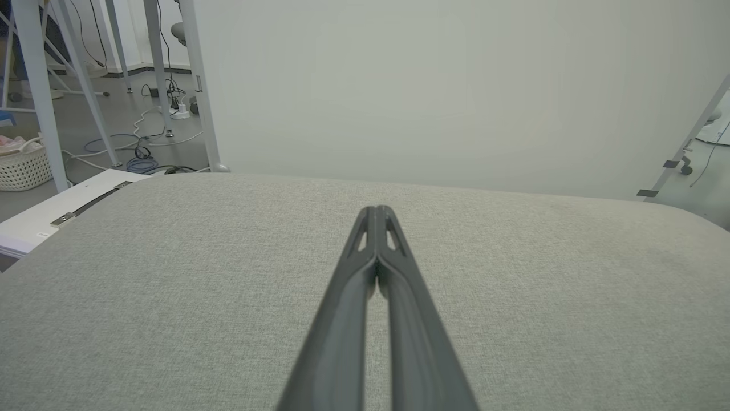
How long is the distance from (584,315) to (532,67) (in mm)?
520

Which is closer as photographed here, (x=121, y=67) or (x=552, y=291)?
(x=552, y=291)

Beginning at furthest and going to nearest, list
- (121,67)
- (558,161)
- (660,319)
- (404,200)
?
(121,67) > (558,161) > (404,200) > (660,319)

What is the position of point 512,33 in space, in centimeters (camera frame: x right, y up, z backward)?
(29.7, 32.2, -54.4)

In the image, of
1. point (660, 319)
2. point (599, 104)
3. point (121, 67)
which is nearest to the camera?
point (660, 319)

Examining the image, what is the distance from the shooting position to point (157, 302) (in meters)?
0.237

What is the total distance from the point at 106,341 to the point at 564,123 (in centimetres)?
84.9

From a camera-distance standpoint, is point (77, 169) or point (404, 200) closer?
point (404, 200)

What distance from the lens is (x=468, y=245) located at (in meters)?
0.331

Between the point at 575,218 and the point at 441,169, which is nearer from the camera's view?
the point at 575,218

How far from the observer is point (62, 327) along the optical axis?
0.692 feet

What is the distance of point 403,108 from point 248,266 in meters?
0.489

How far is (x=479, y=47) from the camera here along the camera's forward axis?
1.835 ft

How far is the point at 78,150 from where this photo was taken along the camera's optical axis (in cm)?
122.2

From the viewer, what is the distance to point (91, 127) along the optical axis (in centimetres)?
146.3

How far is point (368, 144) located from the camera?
0.677m

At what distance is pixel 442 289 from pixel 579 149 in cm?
64.3

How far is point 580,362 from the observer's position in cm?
22.2

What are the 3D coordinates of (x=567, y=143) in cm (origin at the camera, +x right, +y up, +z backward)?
(49.8, 12.7, -66.8)

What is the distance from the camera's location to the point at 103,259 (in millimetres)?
275

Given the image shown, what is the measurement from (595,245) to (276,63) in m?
0.637

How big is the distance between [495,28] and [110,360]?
28.54 inches

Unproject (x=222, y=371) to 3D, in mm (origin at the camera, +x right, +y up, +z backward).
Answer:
(-103, -128, -197)
